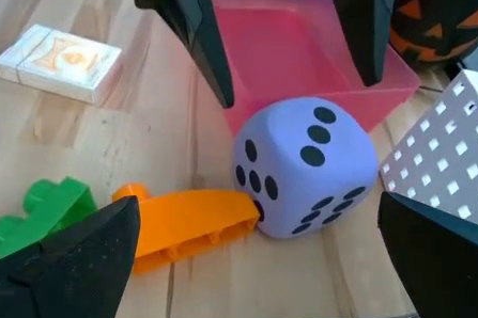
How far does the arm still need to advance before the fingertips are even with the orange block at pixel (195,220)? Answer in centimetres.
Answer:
The orange block at pixel (195,220): 11.0cm.
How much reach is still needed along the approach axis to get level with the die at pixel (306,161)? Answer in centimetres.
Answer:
About 10.7cm.
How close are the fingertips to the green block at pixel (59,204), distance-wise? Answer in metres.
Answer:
About 0.168m.
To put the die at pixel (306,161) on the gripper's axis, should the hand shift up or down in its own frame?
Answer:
Shift down.
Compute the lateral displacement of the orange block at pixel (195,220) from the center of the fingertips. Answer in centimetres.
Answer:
3.8cm left, approximately.
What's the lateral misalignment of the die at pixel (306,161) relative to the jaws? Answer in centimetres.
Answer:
Roughly 3.4cm right for the die at pixel (306,161).
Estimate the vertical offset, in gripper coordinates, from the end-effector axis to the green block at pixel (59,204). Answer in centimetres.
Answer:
Go 5.2cm down.
